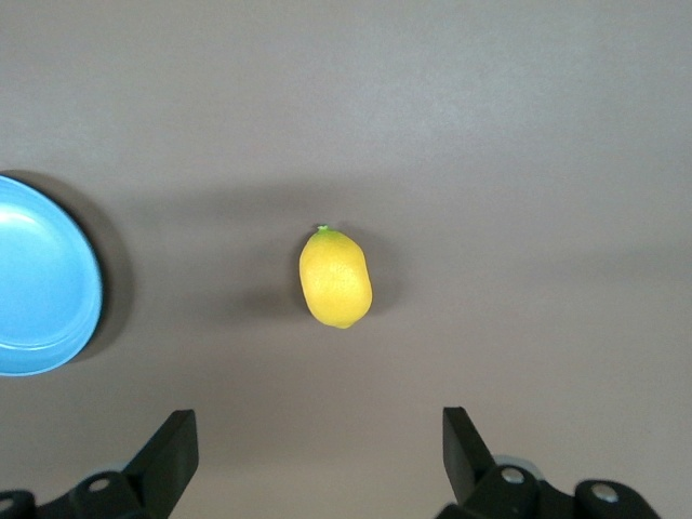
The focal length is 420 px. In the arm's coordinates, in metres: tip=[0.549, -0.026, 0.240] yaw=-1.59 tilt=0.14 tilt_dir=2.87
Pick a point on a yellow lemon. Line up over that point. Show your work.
Yellow lemon: at (336, 278)
Where the gripper would land: (340, 277)
Gap right in the picture ≈ -0.004 m
Gap up in the picture ≈ 0.000 m
Picture right, in the arm's axes = (cos(yaw), sin(yaw)) = (cos(-1.59), sin(-1.59)) = (-0.019, -1.000)
Picture up, in the arm's axes = (-sin(yaw), cos(yaw)) = (1.000, -0.019)
Move = gap right × picture right + gap up × picture up = -0.004 × (-0.019, -1.000) + 0.000 × (1.000, -0.019) = (0.000, 0.004) m
Goal = tip + move = (0.549, -0.026) + (0.000, 0.004) = (0.549, -0.022) m
Length of the move = √(0.000² + 0.004²) = 0.004 m
Lined up to begin with (within 0.02 m)? 0.004 < 0.02, so yes
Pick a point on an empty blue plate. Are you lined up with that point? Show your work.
Empty blue plate: at (44, 281)
Where the gripper would land: (340, 277)
Gap right in the picture ≈ -0.288 m
Gap up in the picture ≈ -0.017 m
Picture right, in the arm's axes = (cos(yaw), sin(yaw)) = (cos(-1.59), sin(-1.59)) = (-0.019, -1.000)
Picture up, in the arm's axes = (-sin(yaw), cos(yaw)) = (1.000, -0.019)
Move = gap right × picture right + gap up × picture up = -0.288 × (-0.019, -1.000) + (-0.017) × (1.000, -0.019) = (-0.012, 0.288) m
Goal = tip + move = (0.549, -0.026) + (-0.012, 0.288) = (0.537, 0.262) m
Length of the move = √((-0.012)² + 0.288²) = 0.288 m
Lined up (within 0.02 m)? 0.288 ≥ 0.02, so no
